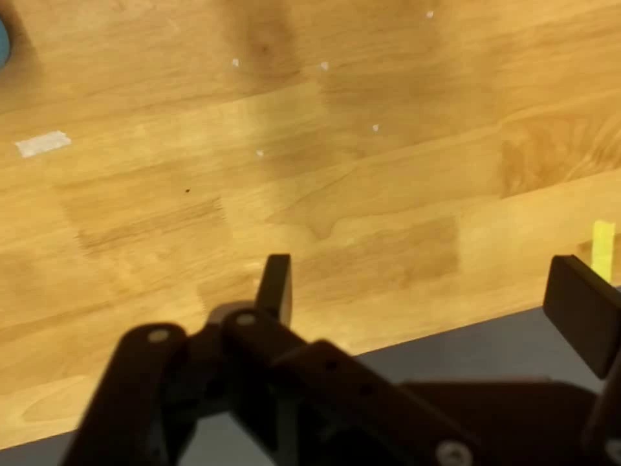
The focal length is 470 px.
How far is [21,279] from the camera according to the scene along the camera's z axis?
18.26 inches

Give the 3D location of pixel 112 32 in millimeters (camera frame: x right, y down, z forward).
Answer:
(-152, -154, 376)

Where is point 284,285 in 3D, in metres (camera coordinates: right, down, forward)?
(-0.007, 0.015, 0.133)

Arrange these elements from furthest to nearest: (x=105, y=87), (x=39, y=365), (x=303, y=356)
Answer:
(x=39, y=365), (x=105, y=87), (x=303, y=356)

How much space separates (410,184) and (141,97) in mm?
251

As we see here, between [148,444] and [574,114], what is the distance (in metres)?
0.480

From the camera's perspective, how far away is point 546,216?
49.0 cm

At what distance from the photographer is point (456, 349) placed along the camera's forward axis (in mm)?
944

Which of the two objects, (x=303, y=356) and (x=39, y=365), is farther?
(x=39, y=365)

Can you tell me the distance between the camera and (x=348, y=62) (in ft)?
1.316

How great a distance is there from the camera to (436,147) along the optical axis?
443 mm

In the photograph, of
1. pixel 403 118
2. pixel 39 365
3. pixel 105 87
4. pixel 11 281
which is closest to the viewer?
pixel 105 87

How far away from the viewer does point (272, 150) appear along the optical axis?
0.429 meters

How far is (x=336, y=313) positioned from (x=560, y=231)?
0.260 metres

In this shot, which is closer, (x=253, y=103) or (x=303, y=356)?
(x=303, y=356)

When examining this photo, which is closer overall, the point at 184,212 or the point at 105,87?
the point at 105,87

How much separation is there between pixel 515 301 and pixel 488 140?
0.203 m

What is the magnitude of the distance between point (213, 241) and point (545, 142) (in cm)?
33.7

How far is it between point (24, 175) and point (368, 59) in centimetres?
30.9

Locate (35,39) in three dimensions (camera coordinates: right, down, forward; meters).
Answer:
(-0.208, -0.147, 0.375)

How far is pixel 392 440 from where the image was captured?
0.228 feet

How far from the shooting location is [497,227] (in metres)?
0.489

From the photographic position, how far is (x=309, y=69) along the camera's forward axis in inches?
15.79
